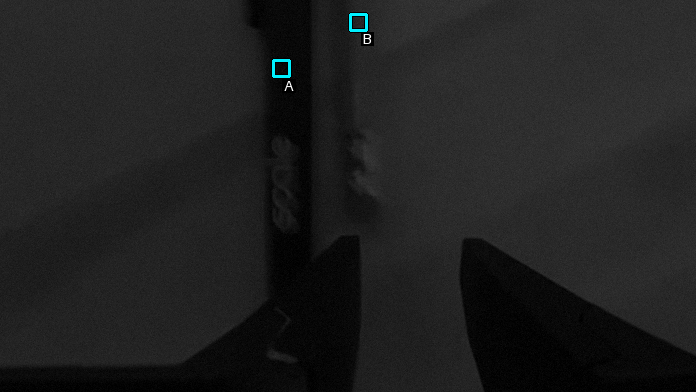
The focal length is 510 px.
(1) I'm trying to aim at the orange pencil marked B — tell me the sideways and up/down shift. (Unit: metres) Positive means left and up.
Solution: (+0.011, +0.048)
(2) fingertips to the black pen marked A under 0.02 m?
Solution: No
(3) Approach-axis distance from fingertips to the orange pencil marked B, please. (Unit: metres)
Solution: 0.017
